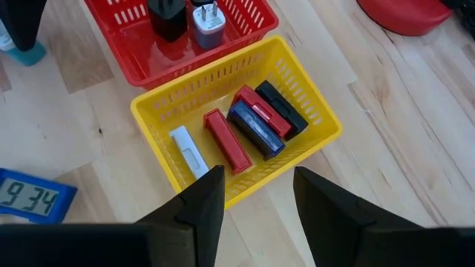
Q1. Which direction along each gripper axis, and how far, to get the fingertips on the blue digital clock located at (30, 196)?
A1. 19.0 centimetres left, 6.7 centimetres down, 7.8 centimetres forward

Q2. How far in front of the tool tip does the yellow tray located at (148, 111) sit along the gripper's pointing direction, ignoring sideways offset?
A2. 10.9 centimetres

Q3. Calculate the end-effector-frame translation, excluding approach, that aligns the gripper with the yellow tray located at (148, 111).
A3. 8.9 centimetres left, 0.1 centimetres up

